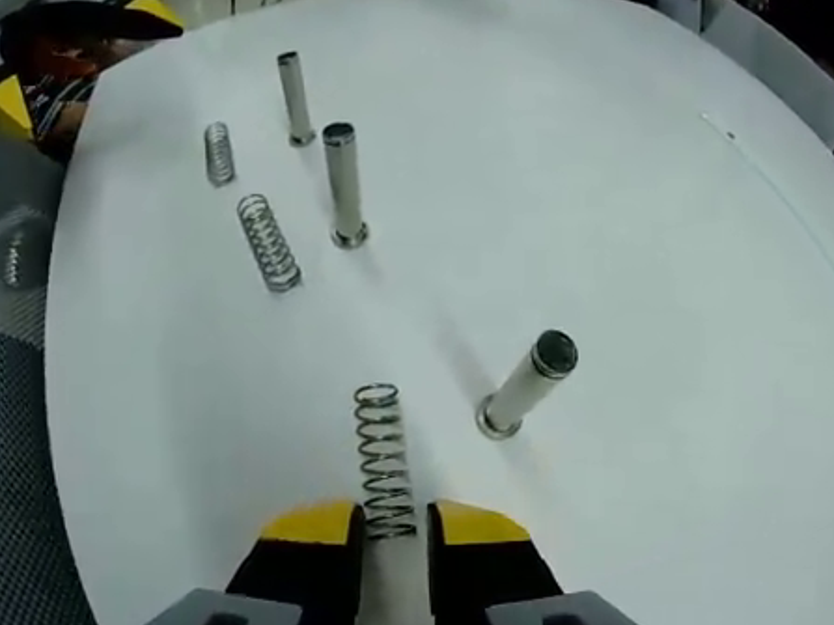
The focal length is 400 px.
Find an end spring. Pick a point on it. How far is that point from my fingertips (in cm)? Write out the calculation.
Where the fingertips would meet: at (392, 516), depth ≈ 12.5 cm
End spring: at (381, 459), depth ≈ 13.0 cm
Ahead = object depth - fingertip depth = 13.0 - 12.5 = 0.5 cm
Right of the fingertips ≈ -0.4 cm
Down from the fingertips ≈ -2.0 cm
Total distance = sqrt(ahead^2 + right^2 + down^2) = sqrt(0.5^2 + (-0.4)^2 + (-2.0)^2) = 2.1 cm
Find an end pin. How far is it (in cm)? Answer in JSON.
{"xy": [527, 385], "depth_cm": 9.8}
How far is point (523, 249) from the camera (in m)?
0.17
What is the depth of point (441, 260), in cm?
16.9
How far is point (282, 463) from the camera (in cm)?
13.1
